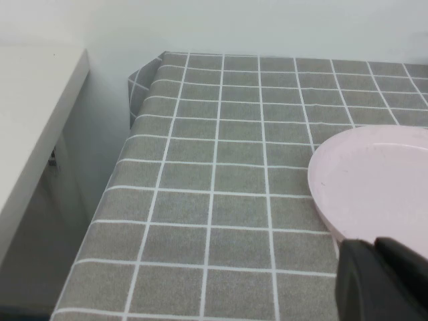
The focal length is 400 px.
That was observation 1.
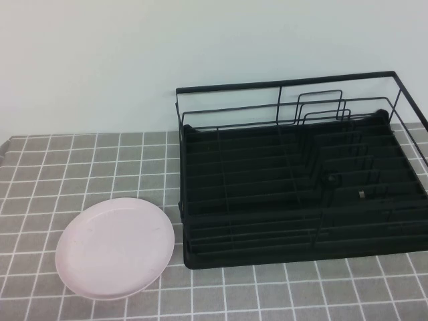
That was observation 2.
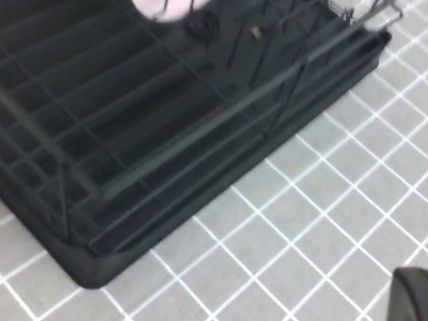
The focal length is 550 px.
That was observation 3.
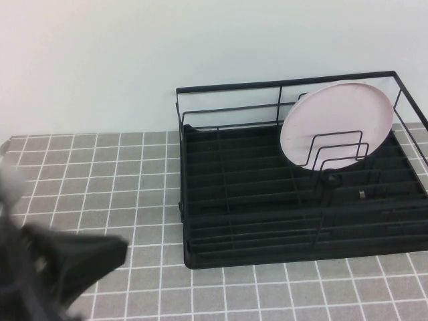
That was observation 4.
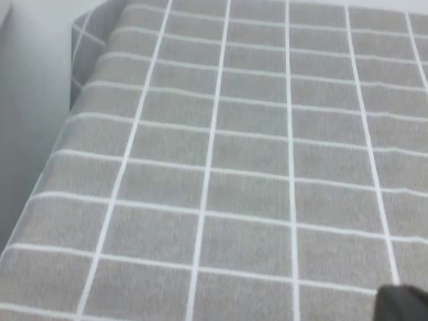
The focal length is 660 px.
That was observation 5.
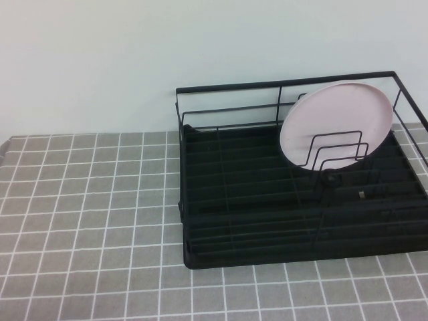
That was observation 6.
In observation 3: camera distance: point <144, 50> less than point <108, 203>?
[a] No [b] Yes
a
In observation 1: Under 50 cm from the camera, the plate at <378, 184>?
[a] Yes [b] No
a
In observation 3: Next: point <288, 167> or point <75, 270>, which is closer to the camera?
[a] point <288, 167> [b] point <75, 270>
b
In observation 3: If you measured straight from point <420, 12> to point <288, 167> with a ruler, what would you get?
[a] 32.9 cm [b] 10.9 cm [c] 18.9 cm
a
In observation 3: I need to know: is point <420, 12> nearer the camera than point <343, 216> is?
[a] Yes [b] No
b
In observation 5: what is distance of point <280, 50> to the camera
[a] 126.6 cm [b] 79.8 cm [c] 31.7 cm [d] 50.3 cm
d
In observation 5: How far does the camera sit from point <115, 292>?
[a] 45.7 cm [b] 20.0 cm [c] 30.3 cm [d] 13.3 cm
c
